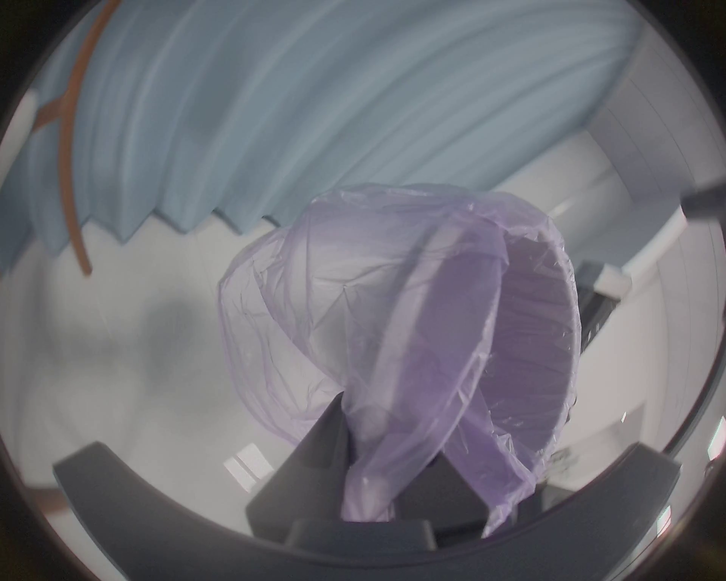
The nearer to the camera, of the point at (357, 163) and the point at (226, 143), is the point at (226, 143).
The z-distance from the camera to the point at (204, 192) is 14.5 inches.
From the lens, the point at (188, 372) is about 12.4 inches away.
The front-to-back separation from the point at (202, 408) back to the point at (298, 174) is 11.8 inches.
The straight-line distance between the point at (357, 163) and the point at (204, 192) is 19.8 inches.
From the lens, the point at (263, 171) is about 17.6 inches away.
